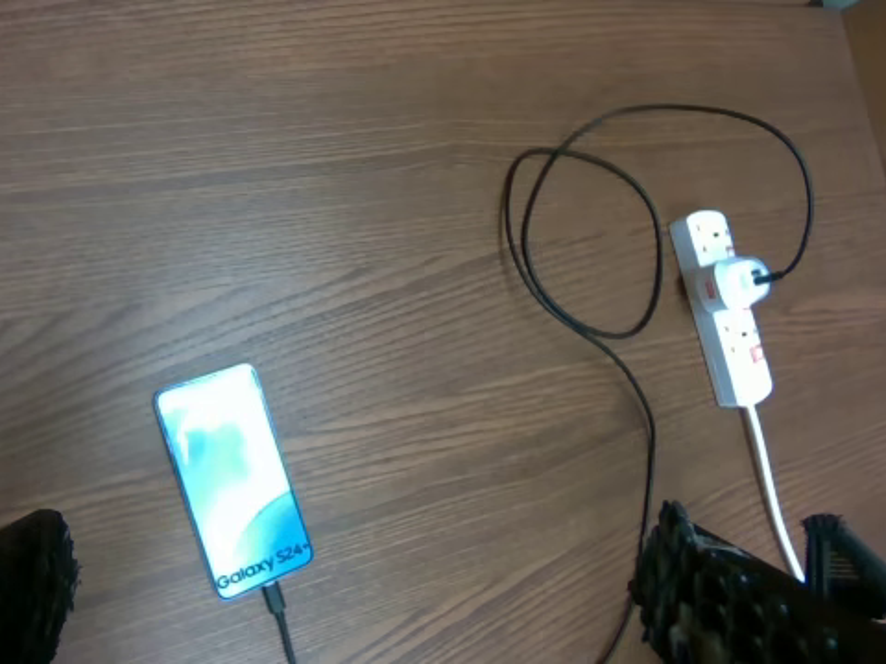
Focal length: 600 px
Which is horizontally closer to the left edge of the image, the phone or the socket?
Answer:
the phone
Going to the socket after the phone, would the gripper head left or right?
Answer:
right
